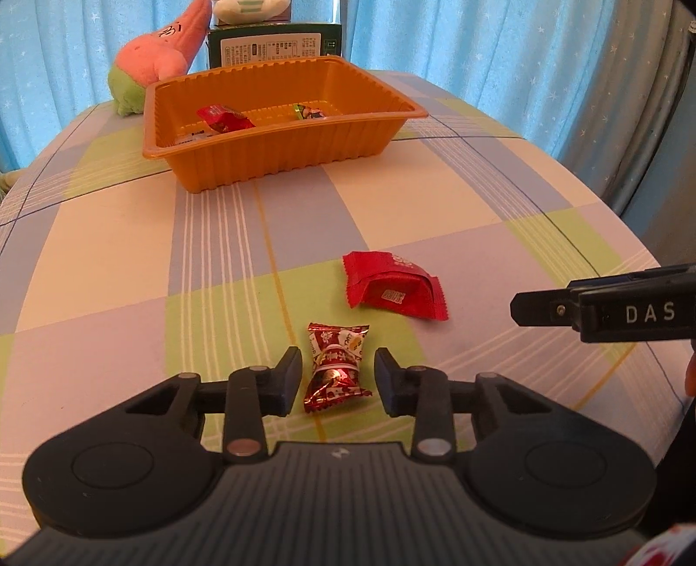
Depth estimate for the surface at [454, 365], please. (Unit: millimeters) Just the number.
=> 177
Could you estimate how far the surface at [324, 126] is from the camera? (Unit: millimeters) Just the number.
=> 259
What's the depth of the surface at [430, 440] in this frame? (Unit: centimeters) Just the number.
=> 6
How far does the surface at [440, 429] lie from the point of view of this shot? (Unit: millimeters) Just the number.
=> 65
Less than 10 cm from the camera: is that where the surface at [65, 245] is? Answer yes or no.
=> no
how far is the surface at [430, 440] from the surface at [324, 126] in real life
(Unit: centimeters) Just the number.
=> 26
